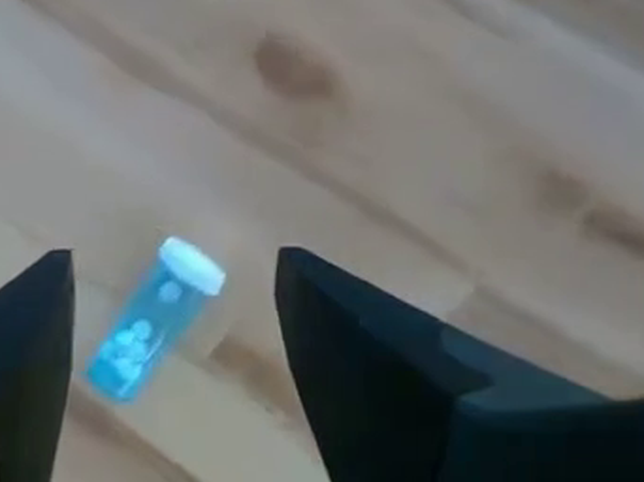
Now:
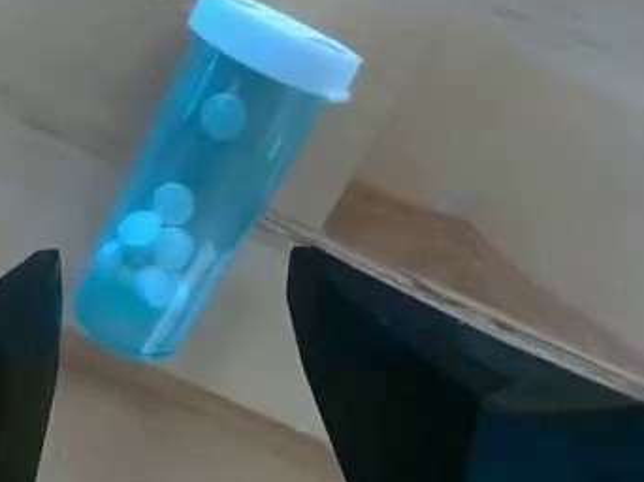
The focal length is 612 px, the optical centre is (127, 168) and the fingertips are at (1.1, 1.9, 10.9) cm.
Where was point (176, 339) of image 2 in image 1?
[132, 393]
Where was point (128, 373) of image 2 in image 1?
[108, 409]
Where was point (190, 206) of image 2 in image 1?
[148, 332]
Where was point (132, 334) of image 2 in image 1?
[113, 387]
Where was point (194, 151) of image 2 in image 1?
[154, 306]
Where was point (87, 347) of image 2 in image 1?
[87, 393]
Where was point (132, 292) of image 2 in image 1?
[114, 369]
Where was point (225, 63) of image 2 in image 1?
[169, 270]
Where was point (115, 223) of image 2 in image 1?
[113, 333]
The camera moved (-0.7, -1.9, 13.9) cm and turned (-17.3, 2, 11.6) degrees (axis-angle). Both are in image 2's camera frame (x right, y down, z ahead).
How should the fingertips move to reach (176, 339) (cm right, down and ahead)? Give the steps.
In image 1: (132, 393)
Lens distortion: small
Corrected for the turn = (132, 393) rotated by (17.3, -2, -11.6) degrees = (135, 197)
Shift in y = 197 - 339 = -142 px
Pixels from centre = 197 - 168 = 29 px
Depth = (focal length · move down - pixels from centre · move ahead) / shift = (612 · (-1.9) - 29 · 13.9) / (-142) = (-1162.8 - 403.1) / (-142) = -1565.9 / (-142) = 11.0 cm
Right of the camera = (x - centre x) · depth / focal length = (176 - 127) · 11.0 / 612 = 0.9 cm
Down from the camera = (y - centre y) · depth / focal length = (339 - 168) · 11.0 / 612 = 3.1 cm
From the fingertips = (right, down, depth) - fingertips = (0.9, 3.1, 11.0) - (1.1, 1.9, 10.9) = (-0.2, 1.2, 0.1) cm
Between the fingers? maybe
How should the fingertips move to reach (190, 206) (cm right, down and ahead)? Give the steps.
In image 1: (148, 332)
Lens distortion: small
Corrected for the turn = (148, 332) rotated by (17.3, -2, -11.6) degrees = (139, 139)
Shift in y = 139 - 206 = -67 px
Pixels from centre = 139 - 168 = -29 px
Depth = (focal length · move down - pixels from centre · move ahead) / shift = (612 · (-1.9) - (-29) · 13.9) / (-67) = (-1162.8 - (-403.1)) / (-67) = -759.7 / (-67) = 11.3 cm
Right of the camera = (x - centre x) · depth / focal length = (190 - 127) · 11.3 / 612 = 1.2 cm
Down from the camera = (y - centre y) · depth / focal length = (206 - 168) · 11.3 / 612 = 0.7 cm
From the fingertips = (right, down, depth) - fingertips = (1.2, 0.7, 11.3) - (1.1, 1.9, 10.9) = (0.1, -1.2, 0.4) cm
Between the fingers? maybe
